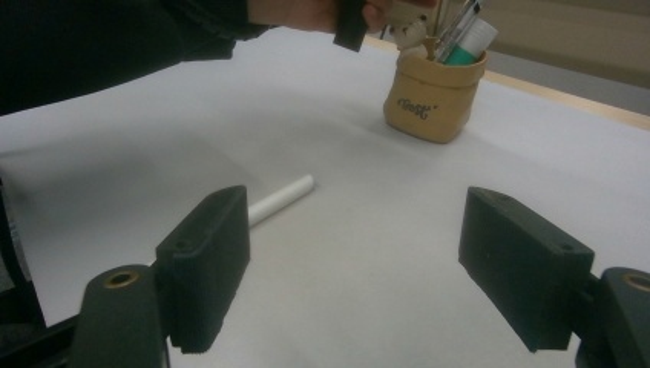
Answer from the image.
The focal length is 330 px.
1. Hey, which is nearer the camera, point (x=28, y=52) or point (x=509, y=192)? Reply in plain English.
point (x=28, y=52)
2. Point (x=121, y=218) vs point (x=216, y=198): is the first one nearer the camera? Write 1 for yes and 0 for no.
0
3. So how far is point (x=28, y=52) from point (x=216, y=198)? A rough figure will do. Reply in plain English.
About 21 cm apart.
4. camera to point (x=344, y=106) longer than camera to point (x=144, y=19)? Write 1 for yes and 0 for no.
1
